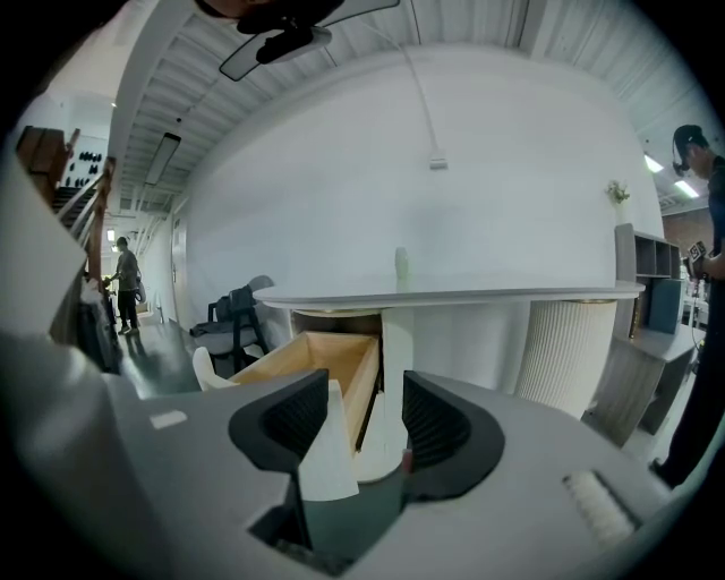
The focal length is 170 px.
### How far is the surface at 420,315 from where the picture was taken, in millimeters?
804

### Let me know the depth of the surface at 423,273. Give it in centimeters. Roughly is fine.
79

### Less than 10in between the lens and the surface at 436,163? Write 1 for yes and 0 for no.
0

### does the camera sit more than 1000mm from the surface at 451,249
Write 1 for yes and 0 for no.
0

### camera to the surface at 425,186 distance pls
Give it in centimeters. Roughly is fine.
73

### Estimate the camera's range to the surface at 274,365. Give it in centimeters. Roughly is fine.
35

